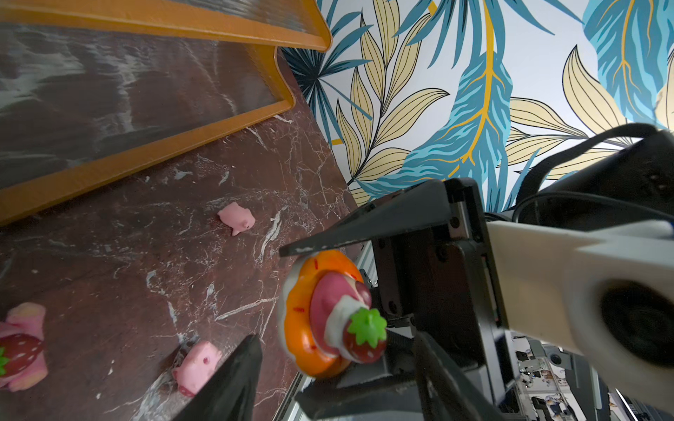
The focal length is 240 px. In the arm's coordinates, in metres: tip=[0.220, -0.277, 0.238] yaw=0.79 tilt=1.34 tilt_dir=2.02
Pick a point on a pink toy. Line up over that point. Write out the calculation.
Pink toy: at (328, 313)
Going straight down, the gripper lands at: (336, 343)
Offset right in the image ≈ -0.009 m
Offset up in the image ≈ 0.008 m
Image right, in the arm's axes = (cos(yaw), sin(yaw)) = (cos(0.79), sin(0.79)) = (0.704, 0.710)
Image up, in the arm's axes = (-sin(yaw), cos(yaw)) = (-0.710, 0.704)
Move = offset right × image right + offset up × image up = -0.009 × (0.704, 0.710) + 0.008 × (-0.710, 0.704) = (-0.012, -0.001) m
New position = tip + move = (0.220, -0.277) + (-0.012, -0.001) = (0.208, -0.278) m
Distance to move = √((-0.012)² + (-0.001)²) = 0.012 m
Already lined up (within 0.02 m)? 0.012 < 0.02, so yes
